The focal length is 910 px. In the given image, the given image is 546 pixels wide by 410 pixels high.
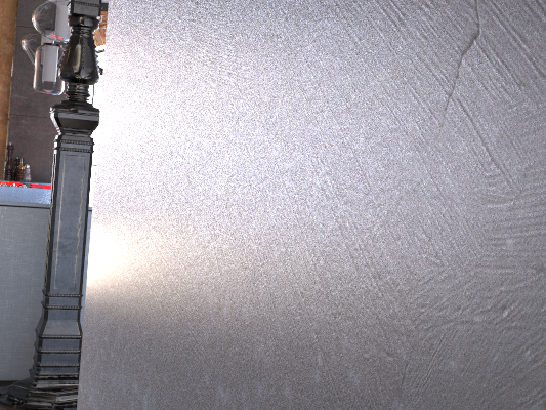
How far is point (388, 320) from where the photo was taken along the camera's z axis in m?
0.66

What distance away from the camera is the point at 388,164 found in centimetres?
68

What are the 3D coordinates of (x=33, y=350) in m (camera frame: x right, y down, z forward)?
(-1.11, 0.67, 4.33)

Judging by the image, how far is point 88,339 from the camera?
217 centimetres

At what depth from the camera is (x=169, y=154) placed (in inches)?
56.8

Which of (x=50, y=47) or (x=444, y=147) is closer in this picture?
(x=444, y=147)

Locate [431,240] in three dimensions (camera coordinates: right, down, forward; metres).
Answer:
(0.11, 0.02, 0.61)

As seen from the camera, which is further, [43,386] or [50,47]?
[50,47]

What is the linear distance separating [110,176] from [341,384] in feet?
4.50

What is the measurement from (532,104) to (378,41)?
228 mm

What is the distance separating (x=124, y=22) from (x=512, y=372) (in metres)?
1.62

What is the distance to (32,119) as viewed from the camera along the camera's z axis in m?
7.12

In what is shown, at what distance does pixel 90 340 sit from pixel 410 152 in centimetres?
162

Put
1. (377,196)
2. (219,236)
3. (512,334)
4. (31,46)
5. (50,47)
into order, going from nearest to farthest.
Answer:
(512,334) < (377,196) < (219,236) < (50,47) < (31,46)

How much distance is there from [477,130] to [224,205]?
0.58 meters

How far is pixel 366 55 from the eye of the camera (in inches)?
28.9

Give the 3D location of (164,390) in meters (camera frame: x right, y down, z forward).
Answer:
(-0.16, 0.27, 1.36)

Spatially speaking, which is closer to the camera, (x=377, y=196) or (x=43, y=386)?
(x=377, y=196)

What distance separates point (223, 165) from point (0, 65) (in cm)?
645

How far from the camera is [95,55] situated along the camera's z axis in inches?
160

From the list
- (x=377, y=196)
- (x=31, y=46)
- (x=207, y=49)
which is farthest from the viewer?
(x=31, y=46)

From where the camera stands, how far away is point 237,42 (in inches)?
43.7

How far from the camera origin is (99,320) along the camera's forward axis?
202 cm
